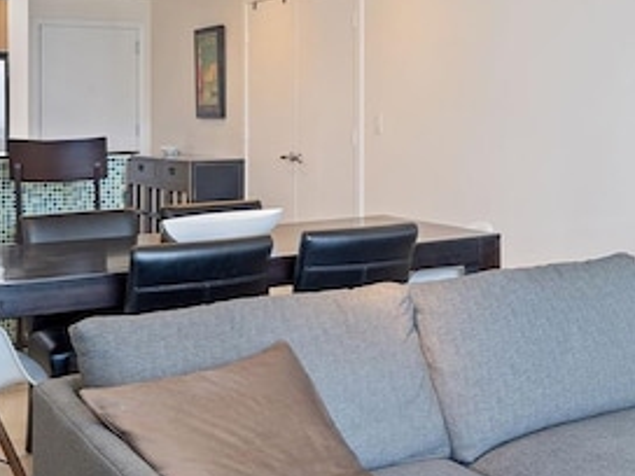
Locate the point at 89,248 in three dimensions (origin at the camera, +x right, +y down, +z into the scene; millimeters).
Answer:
(-756, 29, 3427)

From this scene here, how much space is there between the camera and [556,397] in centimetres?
244

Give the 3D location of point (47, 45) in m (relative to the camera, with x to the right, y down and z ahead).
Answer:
(-2.50, -1.82, 9.43)

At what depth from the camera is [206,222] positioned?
3210 mm

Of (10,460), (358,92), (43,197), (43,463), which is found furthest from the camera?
(358,92)

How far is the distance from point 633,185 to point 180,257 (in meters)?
2.25

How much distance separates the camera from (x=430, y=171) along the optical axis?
5.51m

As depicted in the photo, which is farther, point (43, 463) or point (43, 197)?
point (43, 197)

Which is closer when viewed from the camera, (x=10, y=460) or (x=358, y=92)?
(x=10, y=460)

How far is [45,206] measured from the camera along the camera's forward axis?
5.22 meters

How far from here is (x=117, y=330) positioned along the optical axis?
2128 millimetres

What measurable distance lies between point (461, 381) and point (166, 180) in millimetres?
5987

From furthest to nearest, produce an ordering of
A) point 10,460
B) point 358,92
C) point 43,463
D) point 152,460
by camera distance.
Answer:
point 358,92 > point 10,460 > point 43,463 > point 152,460

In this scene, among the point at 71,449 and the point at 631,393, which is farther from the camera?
the point at 631,393

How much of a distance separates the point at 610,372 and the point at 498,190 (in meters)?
2.52

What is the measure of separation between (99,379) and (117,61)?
7968 mm

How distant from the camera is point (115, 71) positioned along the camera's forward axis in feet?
31.7

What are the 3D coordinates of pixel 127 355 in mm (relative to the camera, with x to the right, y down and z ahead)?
(-383, 237, 2091)

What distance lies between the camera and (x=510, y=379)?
2402mm

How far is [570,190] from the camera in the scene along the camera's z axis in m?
4.49

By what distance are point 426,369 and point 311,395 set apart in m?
0.41

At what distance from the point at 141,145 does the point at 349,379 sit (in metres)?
7.89

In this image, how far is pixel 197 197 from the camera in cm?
767
